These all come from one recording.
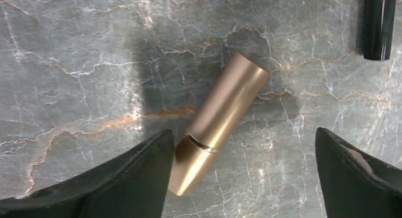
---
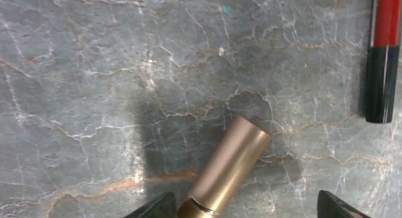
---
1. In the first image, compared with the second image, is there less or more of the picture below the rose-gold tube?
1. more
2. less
1
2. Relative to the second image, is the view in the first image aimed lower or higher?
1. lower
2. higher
1
